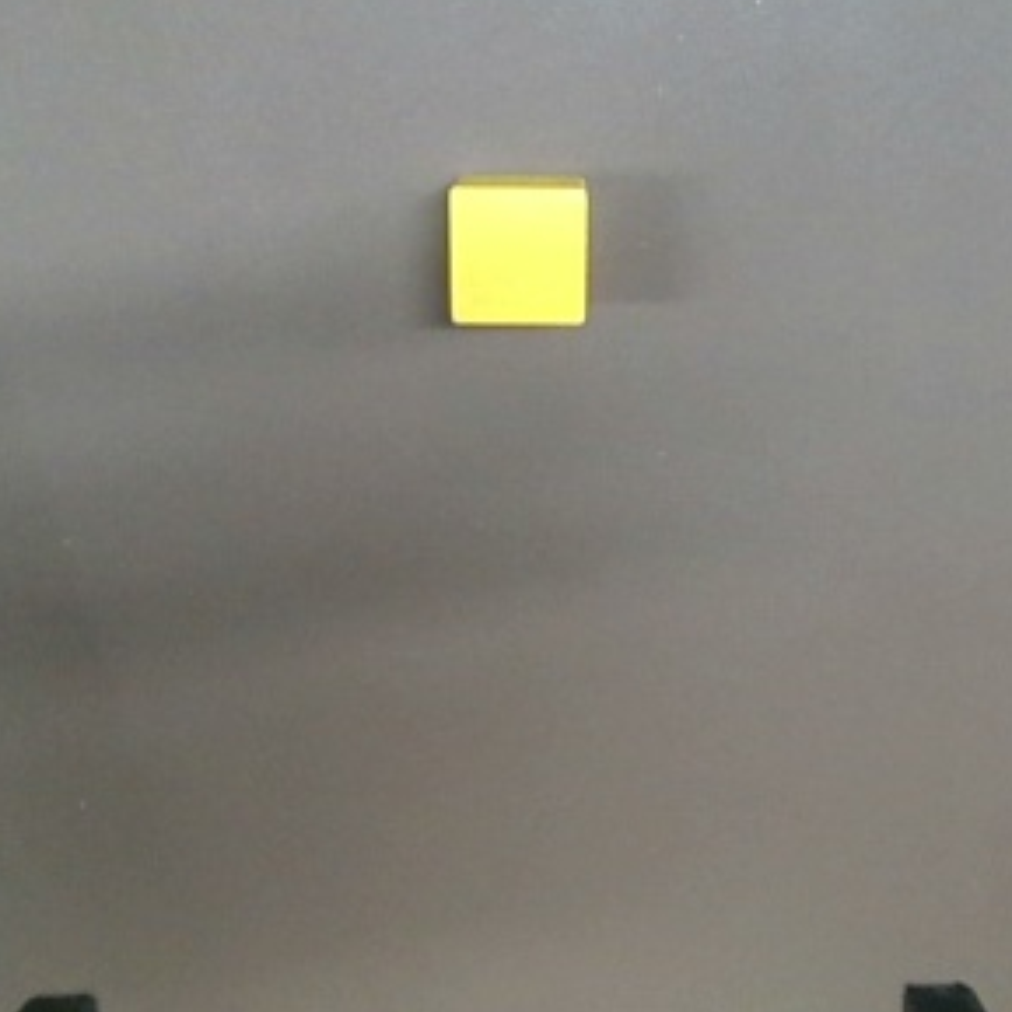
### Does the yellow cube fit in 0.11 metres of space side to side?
yes

